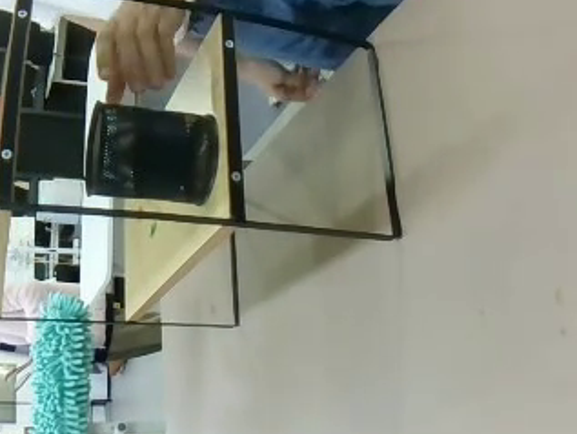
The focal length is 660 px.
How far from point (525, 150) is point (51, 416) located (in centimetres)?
77.7

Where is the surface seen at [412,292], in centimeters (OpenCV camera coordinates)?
(10.7, 6.3, 55.3)

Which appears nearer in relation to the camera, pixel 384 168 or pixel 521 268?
pixel 521 268

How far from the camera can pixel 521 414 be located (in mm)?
421

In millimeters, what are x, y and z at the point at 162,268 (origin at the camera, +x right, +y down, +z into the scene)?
(-133, 54, 682)

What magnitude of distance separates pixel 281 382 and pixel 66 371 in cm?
34.8

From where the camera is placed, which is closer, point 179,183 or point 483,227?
point 483,227

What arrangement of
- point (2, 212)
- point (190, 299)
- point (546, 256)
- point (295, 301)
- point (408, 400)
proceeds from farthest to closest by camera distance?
point (190, 299) → point (295, 301) → point (408, 400) → point (2, 212) → point (546, 256)

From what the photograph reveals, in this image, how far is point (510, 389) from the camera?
43.4 centimetres

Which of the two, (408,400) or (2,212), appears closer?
(2,212)

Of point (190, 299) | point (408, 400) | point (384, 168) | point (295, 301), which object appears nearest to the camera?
point (408, 400)

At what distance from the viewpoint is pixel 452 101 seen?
0.527 meters

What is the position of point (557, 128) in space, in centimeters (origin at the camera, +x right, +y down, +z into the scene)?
(18.2, -6.3, 41.8)

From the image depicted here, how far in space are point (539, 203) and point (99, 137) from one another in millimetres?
368

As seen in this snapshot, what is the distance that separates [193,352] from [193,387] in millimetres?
59

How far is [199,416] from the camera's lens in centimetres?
103.6

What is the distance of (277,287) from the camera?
0.798 m

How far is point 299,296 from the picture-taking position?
0.749m

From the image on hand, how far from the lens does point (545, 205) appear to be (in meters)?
0.425

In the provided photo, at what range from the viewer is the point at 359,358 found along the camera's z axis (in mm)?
620

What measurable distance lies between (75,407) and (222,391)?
225mm

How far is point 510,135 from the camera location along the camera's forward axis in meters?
0.460

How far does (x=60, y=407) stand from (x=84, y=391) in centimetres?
4.4
